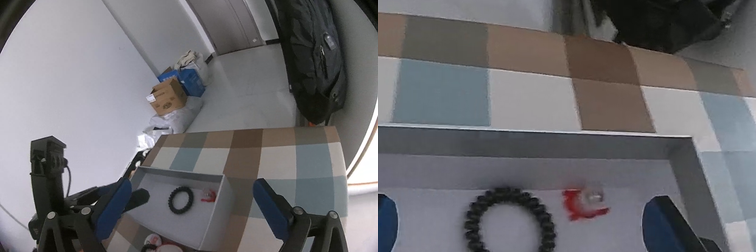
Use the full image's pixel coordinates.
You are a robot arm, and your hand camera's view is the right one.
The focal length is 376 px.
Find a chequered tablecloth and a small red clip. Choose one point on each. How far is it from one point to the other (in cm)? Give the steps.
Chequered tablecloth: at (446, 81), depth ≈ 25.2 cm
Small red clip: at (584, 204), depth ≈ 20.8 cm
Gap across the image ≈ 11.3 cm
Depth gap = 25.2 − 20.8 = 4.4 cm
Straight-line distance = √(gap across the image² + depth gap²) = √(11.3² + 4.4²) = 12.1 cm
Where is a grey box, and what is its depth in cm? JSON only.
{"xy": [513, 136], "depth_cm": 16.9}
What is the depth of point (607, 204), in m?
0.21
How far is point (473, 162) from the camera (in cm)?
18.3
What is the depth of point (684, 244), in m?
0.08
